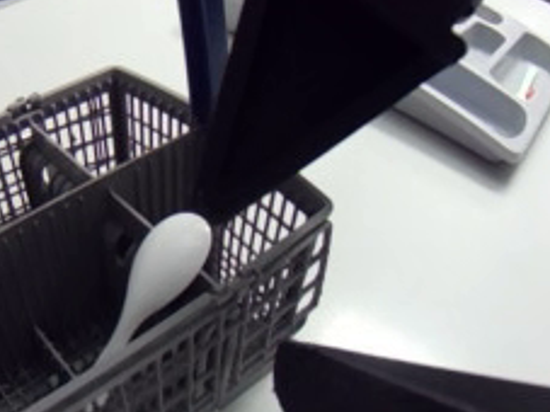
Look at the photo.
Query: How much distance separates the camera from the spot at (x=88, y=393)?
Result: Roughly 0.153 meters
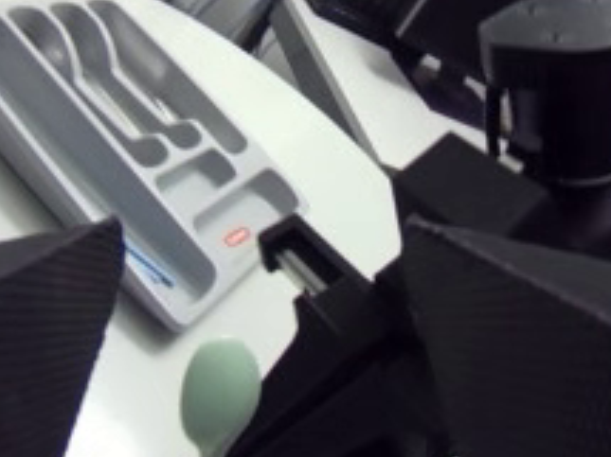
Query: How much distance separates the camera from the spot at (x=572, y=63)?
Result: Roughly 0.189 meters
